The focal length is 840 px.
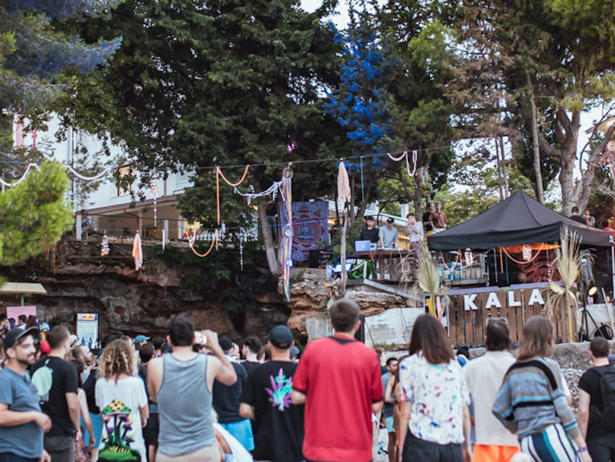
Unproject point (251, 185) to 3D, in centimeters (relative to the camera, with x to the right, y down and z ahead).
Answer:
(-165, -134, 2479)

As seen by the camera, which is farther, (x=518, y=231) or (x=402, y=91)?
(x=402, y=91)

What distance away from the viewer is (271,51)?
26.2 meters

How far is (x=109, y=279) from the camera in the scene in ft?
98.5

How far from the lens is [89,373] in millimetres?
8987

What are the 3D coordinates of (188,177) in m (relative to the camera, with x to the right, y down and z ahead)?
(-3.58, -1.60, 25.29)

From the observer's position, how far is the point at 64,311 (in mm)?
30008

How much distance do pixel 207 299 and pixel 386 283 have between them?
288 inches

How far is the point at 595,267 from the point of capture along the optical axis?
18.8 meters

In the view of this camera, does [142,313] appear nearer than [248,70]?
No

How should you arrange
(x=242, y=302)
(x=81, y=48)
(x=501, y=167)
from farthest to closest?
(x=242, y=302), (x=501, y=167), (x=81, y=48)

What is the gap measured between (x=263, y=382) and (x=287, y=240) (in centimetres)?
1867

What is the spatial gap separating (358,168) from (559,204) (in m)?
13.1

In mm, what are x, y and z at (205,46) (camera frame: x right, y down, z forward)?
(-3075, -5546, 25107)

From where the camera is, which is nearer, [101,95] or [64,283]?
[101,95]

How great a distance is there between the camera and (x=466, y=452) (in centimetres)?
606

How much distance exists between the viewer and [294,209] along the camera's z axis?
85.3 ft

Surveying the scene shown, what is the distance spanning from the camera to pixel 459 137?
23706mm

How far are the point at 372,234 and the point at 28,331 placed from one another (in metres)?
18.1

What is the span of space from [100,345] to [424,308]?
6925mm

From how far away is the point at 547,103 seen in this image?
23.2m

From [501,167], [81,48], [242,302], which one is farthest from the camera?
[242,302]

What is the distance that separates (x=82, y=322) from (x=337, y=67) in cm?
1184
